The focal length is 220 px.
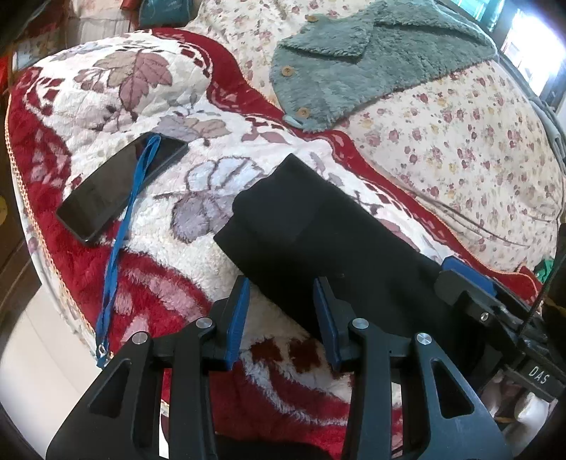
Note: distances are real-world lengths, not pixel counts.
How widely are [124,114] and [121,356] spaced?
0.339m

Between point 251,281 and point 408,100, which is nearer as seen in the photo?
point 251,281

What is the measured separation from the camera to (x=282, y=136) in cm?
31.7

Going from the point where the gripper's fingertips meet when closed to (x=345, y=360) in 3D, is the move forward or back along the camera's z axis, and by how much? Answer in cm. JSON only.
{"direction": "back", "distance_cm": 6.6}

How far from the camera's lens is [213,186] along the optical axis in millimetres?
203

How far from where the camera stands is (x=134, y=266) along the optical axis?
13.7cm

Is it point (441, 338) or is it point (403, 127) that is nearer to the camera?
point (441, 338)

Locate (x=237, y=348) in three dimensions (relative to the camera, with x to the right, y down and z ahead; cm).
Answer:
(-1.8, 4.8, 7.9)

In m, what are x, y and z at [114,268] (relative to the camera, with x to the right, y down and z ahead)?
(-0.127, 0.028, 0.130)

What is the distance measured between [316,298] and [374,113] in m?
0.456

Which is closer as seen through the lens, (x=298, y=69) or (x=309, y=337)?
(x=309, y=337)

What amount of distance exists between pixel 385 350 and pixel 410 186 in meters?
0.470

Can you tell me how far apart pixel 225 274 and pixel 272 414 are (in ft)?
0.360

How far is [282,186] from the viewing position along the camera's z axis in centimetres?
17.2

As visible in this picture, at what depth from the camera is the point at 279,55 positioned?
388mm

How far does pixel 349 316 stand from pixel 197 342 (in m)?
0.061

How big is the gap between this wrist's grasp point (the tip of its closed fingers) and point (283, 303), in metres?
0.023

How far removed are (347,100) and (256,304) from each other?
419 mm

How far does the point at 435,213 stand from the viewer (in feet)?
1.407

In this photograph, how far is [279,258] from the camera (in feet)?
0.458

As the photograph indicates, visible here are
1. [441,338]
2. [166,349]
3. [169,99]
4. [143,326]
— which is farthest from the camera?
[169,99]

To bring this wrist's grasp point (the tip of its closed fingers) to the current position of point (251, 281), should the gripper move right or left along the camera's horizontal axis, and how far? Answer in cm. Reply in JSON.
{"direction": "left", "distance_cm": 2.0}

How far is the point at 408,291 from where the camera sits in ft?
0.532

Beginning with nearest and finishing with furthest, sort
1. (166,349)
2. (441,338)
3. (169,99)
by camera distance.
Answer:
(166,349) → (441,338) → (169,99)

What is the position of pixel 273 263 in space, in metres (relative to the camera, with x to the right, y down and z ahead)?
(-0.005, 0.021, 0.140)

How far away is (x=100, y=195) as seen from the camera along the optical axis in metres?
0.152

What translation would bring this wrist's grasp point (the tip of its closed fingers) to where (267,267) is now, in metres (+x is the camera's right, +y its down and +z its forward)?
(-0.008, -0.011, 0.011)
